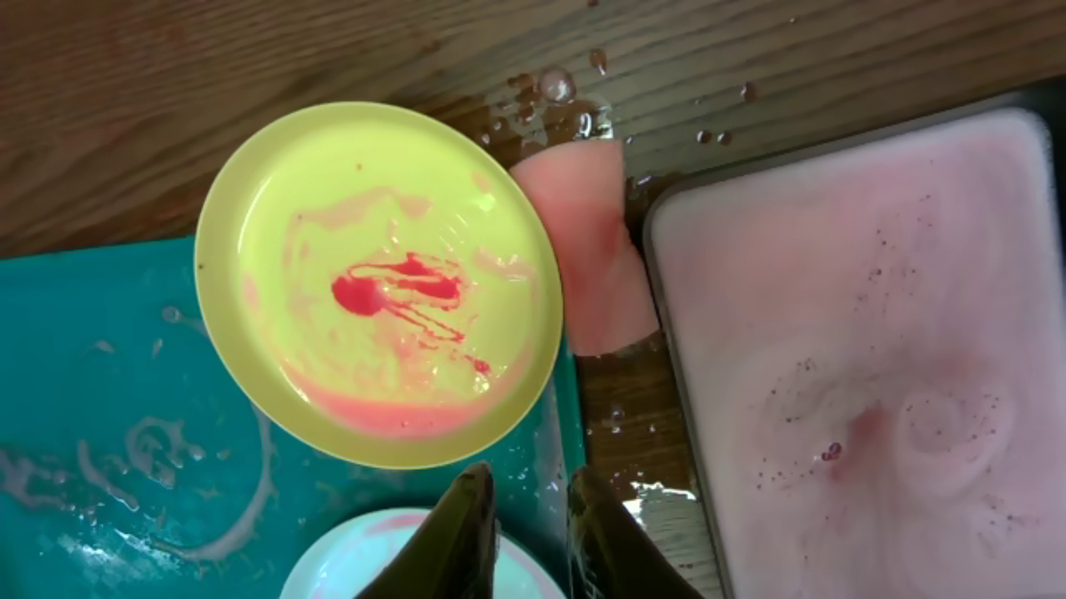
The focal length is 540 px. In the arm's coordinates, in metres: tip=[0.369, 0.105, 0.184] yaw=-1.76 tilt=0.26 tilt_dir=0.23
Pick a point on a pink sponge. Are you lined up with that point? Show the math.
Pink sponge: pixel (582, 250)
Where the gripper would land: (568, 306)
Error right in the picture ≈ 0.005 m
Error up in the picture ≈ 0.026 m
Picture right, in the arm's axes = (cos(yaw), sin(yaw)) = (cos(-1.76), sin(-1.76)) = (-0.188, -0.982)
Picture up, in the arm's axes = (-sin(yaw), cos(yaw)) = (0.982, -0.188)
Move = error right × picture right + error up × picture up = 0.005 × (-0.188, -0.982) + 0.026 × (0.982, -0.188) = (0.025, -0.010) m
Target = tip + move = (0.369, 0.105) + (0.025, -0.010) = (0.394, 0.095) m
Distance to move = √(0.025² + (-0.010)²) = 0.027 m
Lined up (within 0.02 m)? 0.027 ≥ 0.02, so no
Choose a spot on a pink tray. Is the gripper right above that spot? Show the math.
Pink tray: pixel (866, 333)
Where the gripper would land: (568, 306)
Error right in the picture ≈ 0.143 m
Error up in the picture ≈ -0.013 m
Picture right, in the arm's axes = (cos(yaw), sin(yaw)) = (cos(-1.76), sin(-1.76)) = (-0.188, -0.982)
Picture up, in the arm's axes = (-sin(yaw), cos(yaw)) = (0.982, -0.188)
Move = error right × picture right + error up × picture up = 0.143 × (-0.188, -0.982) + (-0.013) × (0.982, -0.188) = (-0.040, -0.138) m
Target = tip + move = (0.369, 0.105) + (-0.040, -0.138) = (0.329, -0.033) m
Distance to move = √((-0.040)² + (-0.138)²) = 0.144 m
Lined up (within 0.02 m)? 0.144 ≥ 0.02, so no
